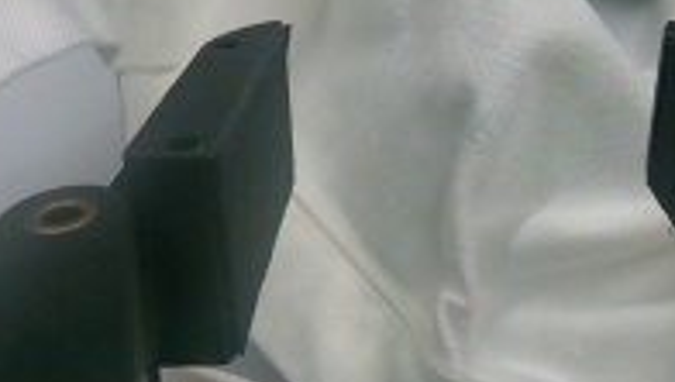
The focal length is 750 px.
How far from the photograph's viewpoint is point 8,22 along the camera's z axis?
0.433ft

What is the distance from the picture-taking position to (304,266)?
0.613 feet

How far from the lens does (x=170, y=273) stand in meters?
0.085

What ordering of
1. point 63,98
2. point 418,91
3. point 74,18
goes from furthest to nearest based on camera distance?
1. point 63,98
2. point 418,91
3. point 74,18

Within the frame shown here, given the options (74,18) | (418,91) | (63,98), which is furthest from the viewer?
(63,98)

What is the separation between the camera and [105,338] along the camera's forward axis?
6.4cm

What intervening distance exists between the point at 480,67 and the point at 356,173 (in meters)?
0.046

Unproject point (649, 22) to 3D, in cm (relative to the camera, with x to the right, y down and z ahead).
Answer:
(12.4, -6.6, 27.9)

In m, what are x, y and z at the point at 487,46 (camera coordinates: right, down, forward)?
(0.032, -0.031, 0.156)

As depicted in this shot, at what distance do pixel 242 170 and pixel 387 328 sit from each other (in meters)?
0.094

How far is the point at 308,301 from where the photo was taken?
0.182 meters

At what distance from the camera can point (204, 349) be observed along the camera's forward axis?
88 millimetres

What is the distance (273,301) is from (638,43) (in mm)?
178

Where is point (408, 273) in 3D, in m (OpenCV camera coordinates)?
(0.017, 0.019, 0.173)

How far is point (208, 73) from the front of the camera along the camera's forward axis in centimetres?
9.8

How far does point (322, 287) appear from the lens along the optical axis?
0.183 metres

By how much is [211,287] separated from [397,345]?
0.090 metres

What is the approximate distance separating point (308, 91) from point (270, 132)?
113mm

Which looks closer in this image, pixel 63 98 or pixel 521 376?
pixel 521 376

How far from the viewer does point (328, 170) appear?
0.649 feet

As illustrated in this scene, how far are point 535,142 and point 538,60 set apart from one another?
0.018 m

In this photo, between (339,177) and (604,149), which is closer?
(604,149)

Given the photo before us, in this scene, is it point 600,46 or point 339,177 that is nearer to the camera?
point 600,46
